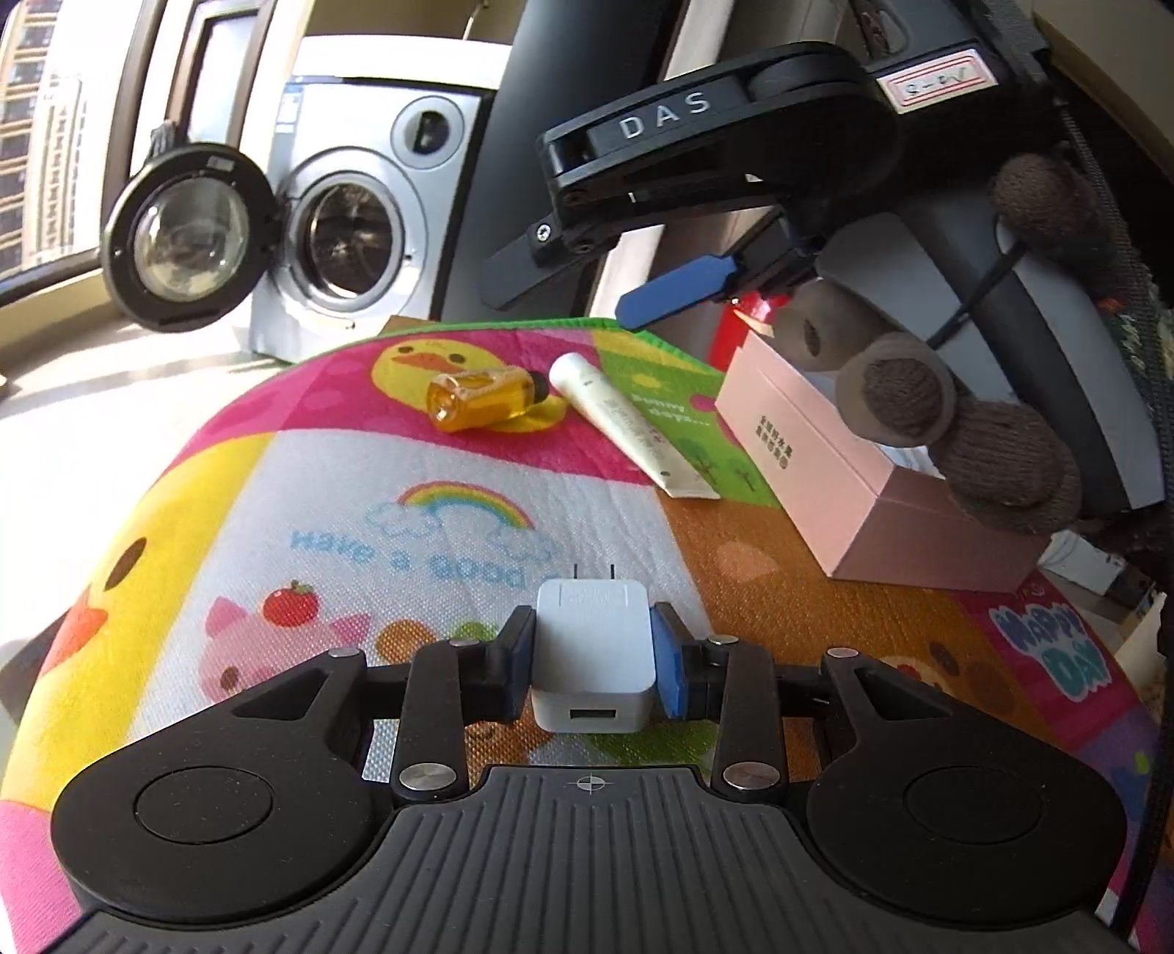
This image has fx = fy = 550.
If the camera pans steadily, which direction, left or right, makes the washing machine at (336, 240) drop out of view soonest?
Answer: right
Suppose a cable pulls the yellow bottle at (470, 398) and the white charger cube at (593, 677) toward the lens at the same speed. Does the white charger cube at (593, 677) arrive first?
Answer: yes
